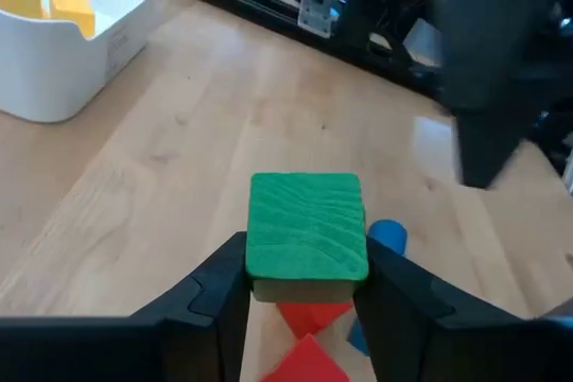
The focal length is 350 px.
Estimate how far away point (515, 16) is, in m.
0.09
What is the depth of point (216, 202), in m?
0.26
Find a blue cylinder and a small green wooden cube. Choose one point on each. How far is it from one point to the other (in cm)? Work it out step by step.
Blue cylinder: pixel (387, 231), depth ≈ 25.9 cm
Small green wooden cube: pixel (305, 248), depth ≈ 8.5 cm
Offset in the image plane ≈ 8.3 cm
Depth offset = 25.9 - 8.5 = 17.4 cm
Distance = √(offset in the image plane² + depth offset²) = √(8.3² + 17.4²) = 19.3 cm
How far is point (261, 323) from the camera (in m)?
0.21
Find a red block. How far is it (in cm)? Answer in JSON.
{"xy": [308, 365], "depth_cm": 17.0}
